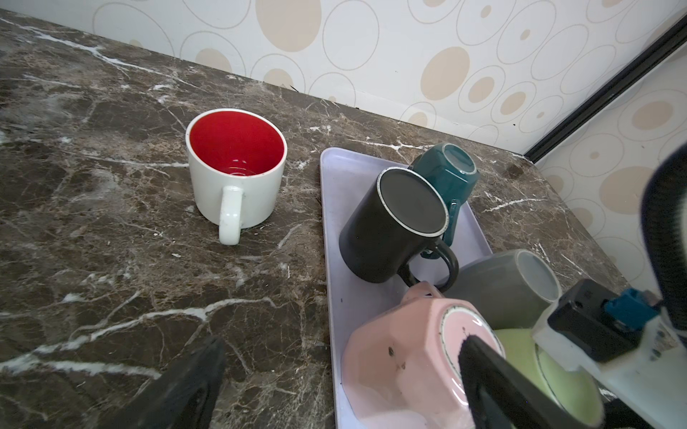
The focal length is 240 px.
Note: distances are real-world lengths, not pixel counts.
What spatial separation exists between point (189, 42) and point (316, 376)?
1.619ft

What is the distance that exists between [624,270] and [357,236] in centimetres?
71.9

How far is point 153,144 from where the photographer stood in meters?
0.28

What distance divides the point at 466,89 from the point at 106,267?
26.40 inches

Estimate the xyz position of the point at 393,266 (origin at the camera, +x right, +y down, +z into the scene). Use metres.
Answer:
(0.054, 0.049, 0.248)

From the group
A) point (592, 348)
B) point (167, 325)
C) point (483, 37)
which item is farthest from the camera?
point (483, 37)

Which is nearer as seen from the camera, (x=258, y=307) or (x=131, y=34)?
(x=258, y=307)

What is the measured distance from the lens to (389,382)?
5.99 inches

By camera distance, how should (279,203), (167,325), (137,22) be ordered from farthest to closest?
(137,22), (279,203), (167,325)

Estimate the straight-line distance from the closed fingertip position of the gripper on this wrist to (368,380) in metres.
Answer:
0.10

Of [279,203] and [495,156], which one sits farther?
[495,156]

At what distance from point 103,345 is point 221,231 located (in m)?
0.11

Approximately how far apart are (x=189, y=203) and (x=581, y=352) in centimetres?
33.6

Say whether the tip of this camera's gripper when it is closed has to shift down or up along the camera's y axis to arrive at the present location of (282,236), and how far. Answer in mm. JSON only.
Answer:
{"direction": "up", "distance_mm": 29}

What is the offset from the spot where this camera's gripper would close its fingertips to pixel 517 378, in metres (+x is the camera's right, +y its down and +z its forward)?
(0.053, -0.006, -0.023)

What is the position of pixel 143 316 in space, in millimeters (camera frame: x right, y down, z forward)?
(-155, 74, 188)

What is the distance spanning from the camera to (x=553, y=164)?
0.70 metres

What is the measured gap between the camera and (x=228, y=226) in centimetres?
19.6

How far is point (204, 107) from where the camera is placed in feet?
1.11

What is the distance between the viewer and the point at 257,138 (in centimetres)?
25.6

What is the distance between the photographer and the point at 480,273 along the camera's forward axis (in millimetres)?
245

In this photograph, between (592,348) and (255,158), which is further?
(255,158)

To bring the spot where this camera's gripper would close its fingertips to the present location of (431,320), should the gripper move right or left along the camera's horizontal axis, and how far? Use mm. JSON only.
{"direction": "right", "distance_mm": 56}

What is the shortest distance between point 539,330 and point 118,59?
1.781ft

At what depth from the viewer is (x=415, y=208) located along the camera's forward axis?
22.4cm

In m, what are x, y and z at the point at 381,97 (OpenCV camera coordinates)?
(0.090, -0.243, 0.529)

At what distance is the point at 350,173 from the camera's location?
37.0 cm
